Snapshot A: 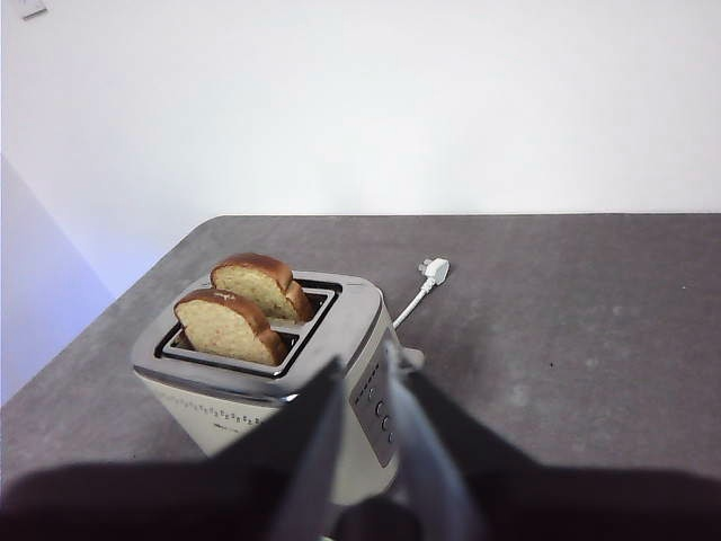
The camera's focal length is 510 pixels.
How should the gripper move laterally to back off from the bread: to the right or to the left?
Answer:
Right.
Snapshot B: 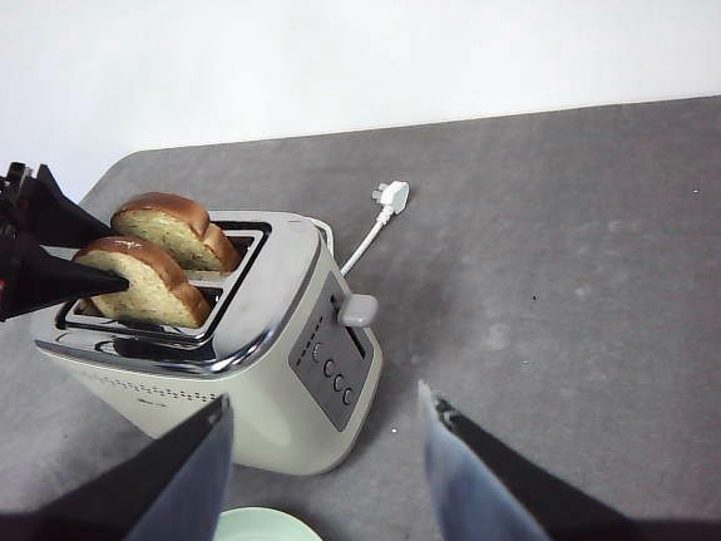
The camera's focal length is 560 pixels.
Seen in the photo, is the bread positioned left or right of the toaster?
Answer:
Left.
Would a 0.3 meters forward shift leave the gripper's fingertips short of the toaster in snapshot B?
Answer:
No.
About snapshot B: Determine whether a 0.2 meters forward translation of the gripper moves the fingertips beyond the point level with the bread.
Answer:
No.
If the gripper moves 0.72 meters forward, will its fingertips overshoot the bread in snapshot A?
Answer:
Yes.
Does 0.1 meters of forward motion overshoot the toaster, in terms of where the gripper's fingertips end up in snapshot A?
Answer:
No.
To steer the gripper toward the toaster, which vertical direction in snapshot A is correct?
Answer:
Down.
